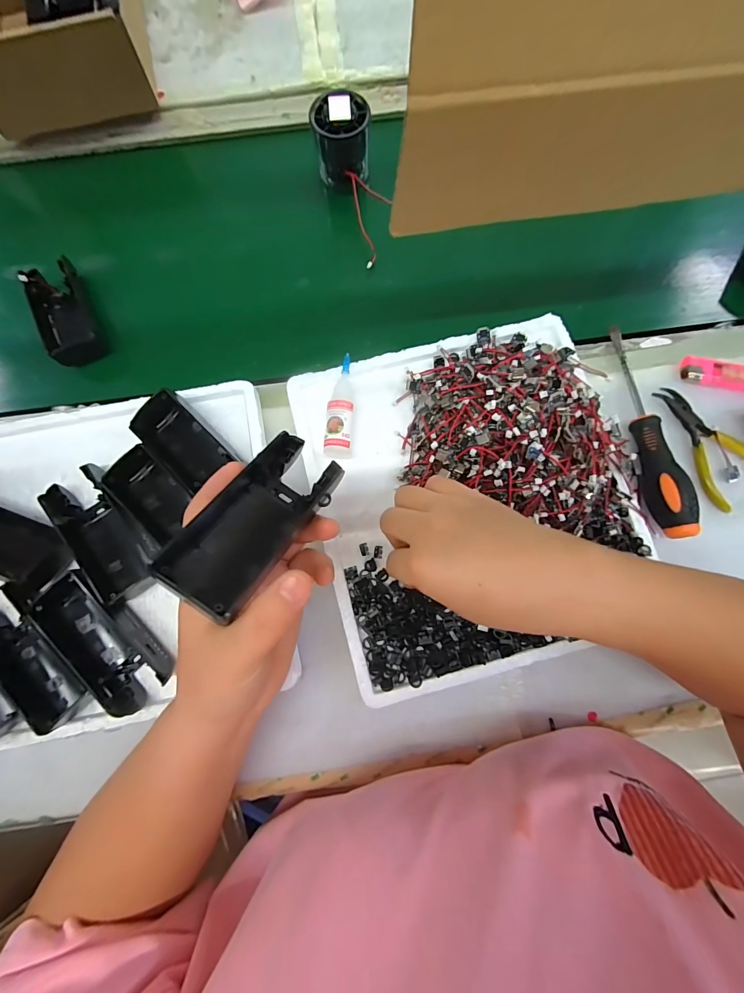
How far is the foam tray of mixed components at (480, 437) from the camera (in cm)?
28.6
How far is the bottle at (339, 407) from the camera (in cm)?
31.0
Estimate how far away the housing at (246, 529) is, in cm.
20.0
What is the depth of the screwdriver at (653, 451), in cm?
31.8
